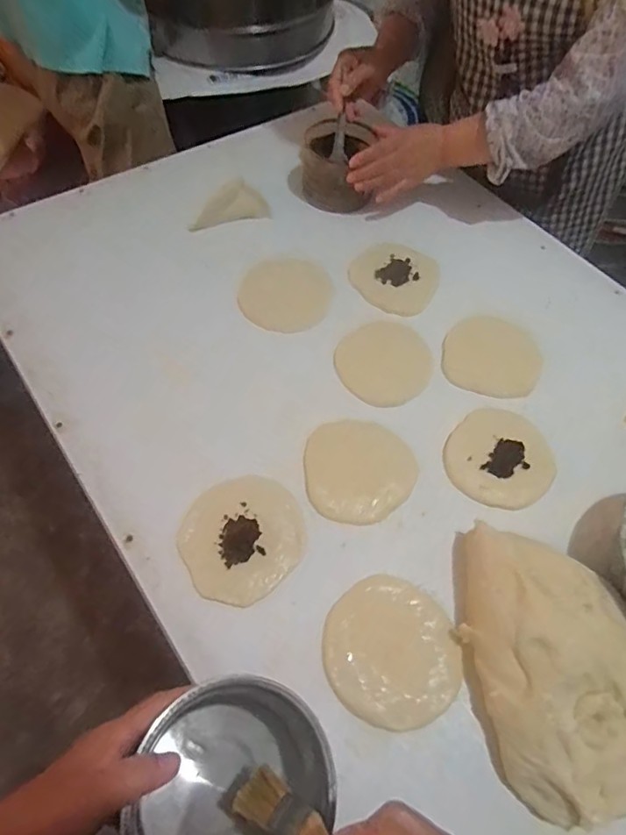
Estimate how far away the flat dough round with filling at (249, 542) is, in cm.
55.0
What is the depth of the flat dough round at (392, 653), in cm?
49.8
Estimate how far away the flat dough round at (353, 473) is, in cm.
60.0
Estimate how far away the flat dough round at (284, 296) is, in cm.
74.2
